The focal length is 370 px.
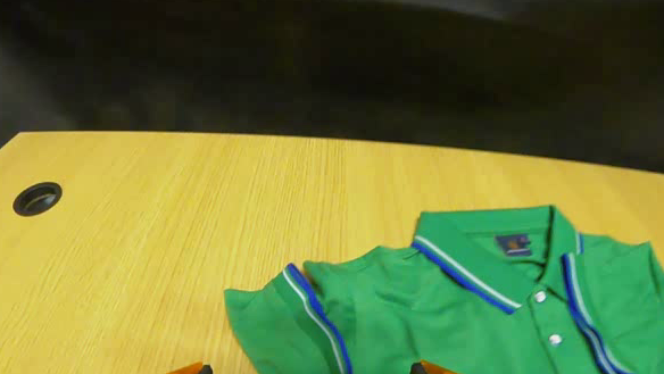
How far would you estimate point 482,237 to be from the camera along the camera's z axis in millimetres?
248

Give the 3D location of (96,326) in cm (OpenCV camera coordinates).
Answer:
(-13.8, 9.3, 16.7)

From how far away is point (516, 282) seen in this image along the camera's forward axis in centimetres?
21.0

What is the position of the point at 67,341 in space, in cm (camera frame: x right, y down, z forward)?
(-15.5, 10.3, 15.4)

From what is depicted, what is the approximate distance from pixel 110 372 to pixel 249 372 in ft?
0.260

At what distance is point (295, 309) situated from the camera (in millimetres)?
193

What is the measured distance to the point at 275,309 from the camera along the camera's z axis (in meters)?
0.194

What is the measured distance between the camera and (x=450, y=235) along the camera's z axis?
0.778 ft

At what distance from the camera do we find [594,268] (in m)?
0.219

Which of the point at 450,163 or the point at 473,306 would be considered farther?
the point at 450,163

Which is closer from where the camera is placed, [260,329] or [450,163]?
[260,329]

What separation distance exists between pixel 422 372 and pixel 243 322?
109 millimetres

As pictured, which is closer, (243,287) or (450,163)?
(243,287)

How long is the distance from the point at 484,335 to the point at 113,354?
0.213 m

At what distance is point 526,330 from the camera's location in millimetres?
185

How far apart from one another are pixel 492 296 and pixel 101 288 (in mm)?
246

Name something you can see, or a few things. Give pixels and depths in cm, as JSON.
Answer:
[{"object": "wooden table", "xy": [114, 264], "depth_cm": 20.3}, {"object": "green polo shirt", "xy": [512, 331], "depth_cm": 18.5}]

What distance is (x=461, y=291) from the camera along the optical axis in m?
0.210
